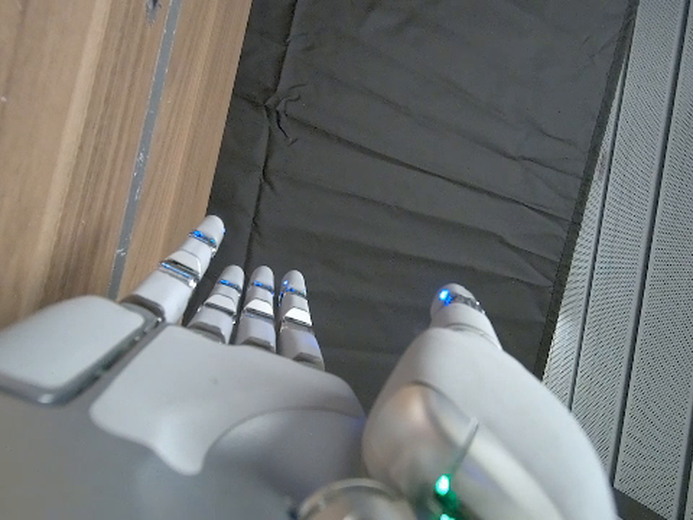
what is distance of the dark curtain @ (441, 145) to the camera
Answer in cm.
72.1
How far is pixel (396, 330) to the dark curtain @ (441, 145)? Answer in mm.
382
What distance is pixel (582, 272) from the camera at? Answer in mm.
1544
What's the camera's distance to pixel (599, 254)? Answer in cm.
150.0
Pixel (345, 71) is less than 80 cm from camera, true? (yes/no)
Yes.
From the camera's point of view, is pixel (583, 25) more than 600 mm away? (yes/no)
Yes.
